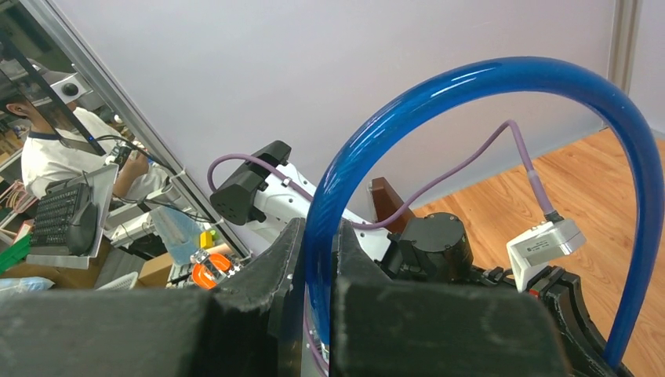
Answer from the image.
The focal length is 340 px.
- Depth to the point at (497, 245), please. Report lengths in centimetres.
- The point at (497, 245) sits about 68.9 centimetres away.
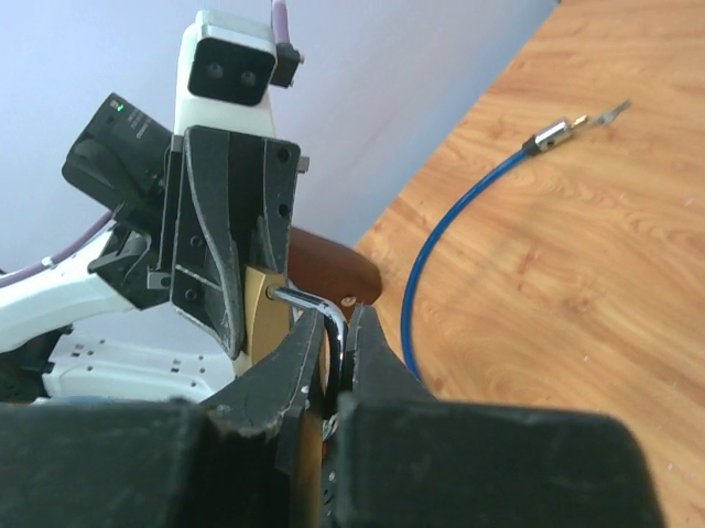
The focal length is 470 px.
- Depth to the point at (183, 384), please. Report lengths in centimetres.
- The point at (183, 384) sits about 51.4 centimetres away.
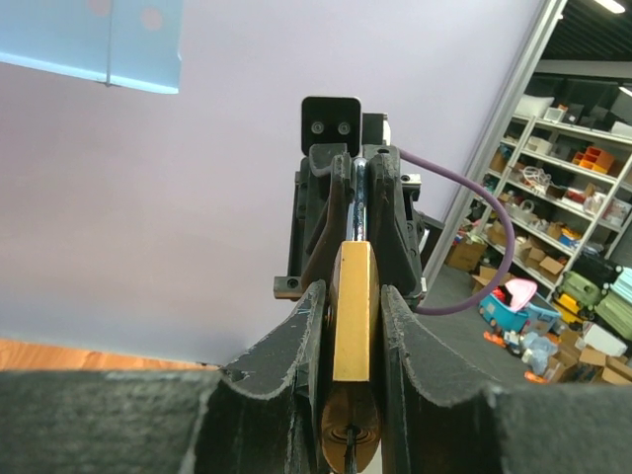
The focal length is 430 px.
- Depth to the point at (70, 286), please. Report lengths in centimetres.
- The point at (70, 286) sits about 73.7 centimetres away.
